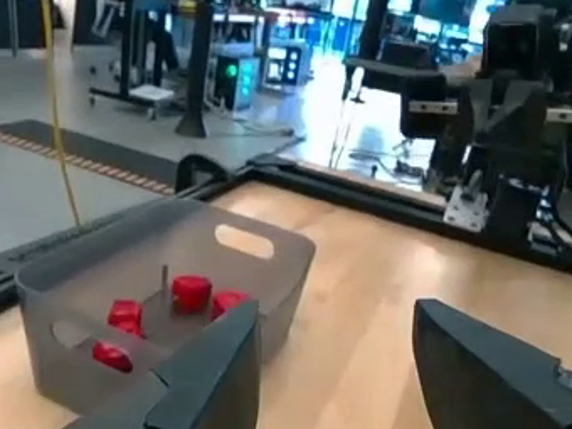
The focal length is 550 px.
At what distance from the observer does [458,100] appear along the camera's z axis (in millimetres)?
496

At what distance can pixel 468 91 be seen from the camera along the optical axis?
480mm

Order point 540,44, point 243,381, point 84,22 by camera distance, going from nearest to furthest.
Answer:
1. point 243,381
2. point 540,44
3. point 84,22

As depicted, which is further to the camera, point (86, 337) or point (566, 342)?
point (566, 342)

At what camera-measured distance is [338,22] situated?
497.5 centimetres

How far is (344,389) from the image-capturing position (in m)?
0.398

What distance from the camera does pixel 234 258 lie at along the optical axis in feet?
1.536

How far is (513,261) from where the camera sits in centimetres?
68.7

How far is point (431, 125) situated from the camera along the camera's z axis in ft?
1.738

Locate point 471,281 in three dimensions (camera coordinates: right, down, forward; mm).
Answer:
(210, 76, 612)

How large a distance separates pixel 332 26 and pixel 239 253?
4.865 metres

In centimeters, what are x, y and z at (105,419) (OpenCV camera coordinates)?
(-2.1, 2.4, 6.1)

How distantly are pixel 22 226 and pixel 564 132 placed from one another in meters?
2.379

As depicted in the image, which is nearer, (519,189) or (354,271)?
(354,271)

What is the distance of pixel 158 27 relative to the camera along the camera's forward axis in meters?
4.594

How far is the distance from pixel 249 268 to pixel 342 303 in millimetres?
107

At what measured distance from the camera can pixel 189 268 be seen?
488 mm

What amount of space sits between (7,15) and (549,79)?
5.736 metres

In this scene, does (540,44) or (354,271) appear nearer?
(540,44)

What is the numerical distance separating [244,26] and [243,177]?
446.5cm

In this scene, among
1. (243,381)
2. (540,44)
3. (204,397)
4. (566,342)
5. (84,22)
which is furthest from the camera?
(84,22)

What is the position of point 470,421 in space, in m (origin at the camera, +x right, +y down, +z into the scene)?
(0.027, 0.030, 0.078)

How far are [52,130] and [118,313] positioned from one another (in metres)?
3.638
